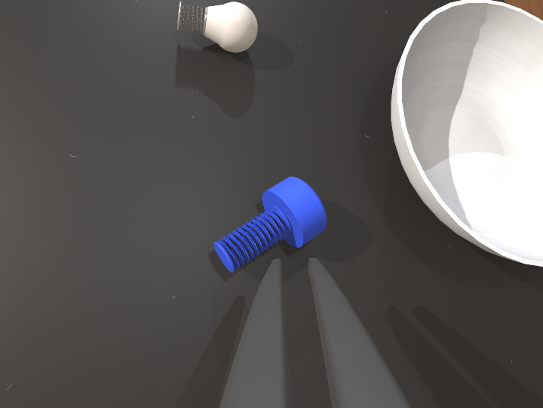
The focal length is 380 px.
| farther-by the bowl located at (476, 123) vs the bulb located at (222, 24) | 66 mm. |
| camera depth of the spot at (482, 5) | 263 mm. |
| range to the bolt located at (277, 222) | 211 mm. |
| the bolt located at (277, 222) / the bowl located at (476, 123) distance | 196 mm. |
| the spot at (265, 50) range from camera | 267 mm. |
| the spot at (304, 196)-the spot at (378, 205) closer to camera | The spot at (304, 196). |
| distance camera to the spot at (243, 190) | 238 mm. |
